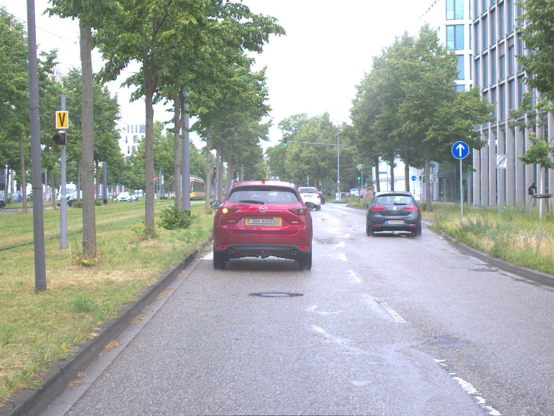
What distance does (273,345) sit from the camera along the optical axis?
1158cm

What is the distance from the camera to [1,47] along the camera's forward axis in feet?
161

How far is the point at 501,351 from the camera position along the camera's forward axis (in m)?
11.2

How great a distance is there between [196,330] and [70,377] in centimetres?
411

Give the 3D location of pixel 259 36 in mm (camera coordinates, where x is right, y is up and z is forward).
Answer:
(-434, 4294, 29914)

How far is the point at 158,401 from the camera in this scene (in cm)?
858

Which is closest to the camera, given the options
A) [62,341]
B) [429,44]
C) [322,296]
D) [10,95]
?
[62,341]

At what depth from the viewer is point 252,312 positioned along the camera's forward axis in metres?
14.8

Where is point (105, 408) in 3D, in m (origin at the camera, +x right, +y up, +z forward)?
(-1.20, -1.39, 8.29)

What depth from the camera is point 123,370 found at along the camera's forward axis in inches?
393

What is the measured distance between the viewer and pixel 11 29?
58466 millimetres

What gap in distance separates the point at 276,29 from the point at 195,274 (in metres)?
11.0

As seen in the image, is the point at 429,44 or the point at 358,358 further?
the point at 429,44

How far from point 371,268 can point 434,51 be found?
4677cm

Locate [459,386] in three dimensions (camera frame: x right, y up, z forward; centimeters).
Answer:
(142, -138, 925)

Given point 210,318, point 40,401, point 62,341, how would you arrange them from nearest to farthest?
point 40,401 < point 62,341 < point 210,318

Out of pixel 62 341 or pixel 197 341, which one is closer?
pixel 62 341

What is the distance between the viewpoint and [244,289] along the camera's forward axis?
18.0 metres

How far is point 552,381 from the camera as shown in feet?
31.5

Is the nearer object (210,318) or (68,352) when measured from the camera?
(68,352)

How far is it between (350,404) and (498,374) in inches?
81.1

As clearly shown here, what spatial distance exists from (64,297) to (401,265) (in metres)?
11.1

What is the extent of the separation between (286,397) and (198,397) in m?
0.65
